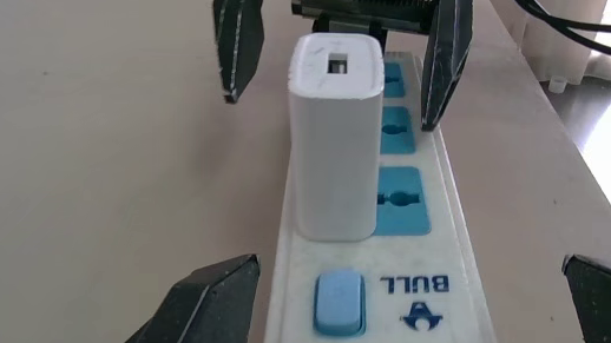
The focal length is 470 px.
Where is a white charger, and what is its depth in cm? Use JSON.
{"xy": [336, 139], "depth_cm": 11.1}
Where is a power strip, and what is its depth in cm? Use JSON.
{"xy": [389, 308], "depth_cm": 11.5}
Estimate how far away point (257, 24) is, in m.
0.184
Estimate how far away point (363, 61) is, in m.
0.116
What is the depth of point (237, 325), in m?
0.093
